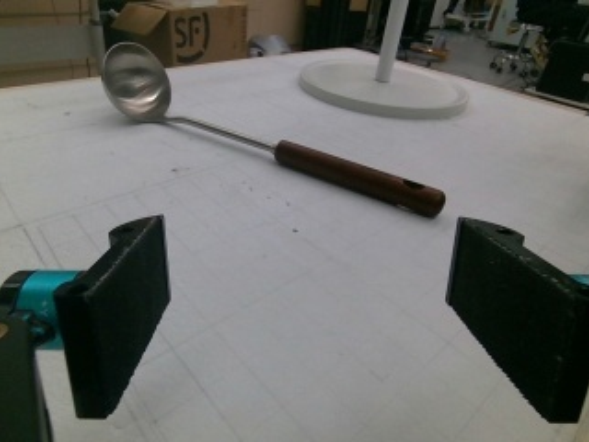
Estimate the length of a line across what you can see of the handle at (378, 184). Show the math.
Real size ≈ 12.6 cm
Edge pixels: (274, 150), (442, 206)
Apparent size = √((442 - 274)² + (206 - 150)²) = 177 px
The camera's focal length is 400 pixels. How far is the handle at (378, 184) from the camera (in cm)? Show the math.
Depth = focal length × real size / apparent size = 400 × 12.6 / 177 = 28.5 cm
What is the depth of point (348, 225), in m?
0.25
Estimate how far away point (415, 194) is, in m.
0.26
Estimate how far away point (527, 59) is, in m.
3.35
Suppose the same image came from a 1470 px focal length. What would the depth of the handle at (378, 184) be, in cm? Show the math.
Depth = focal length × real size / apparent size = 1470 × 12.6 / 177 = 104.6 cm
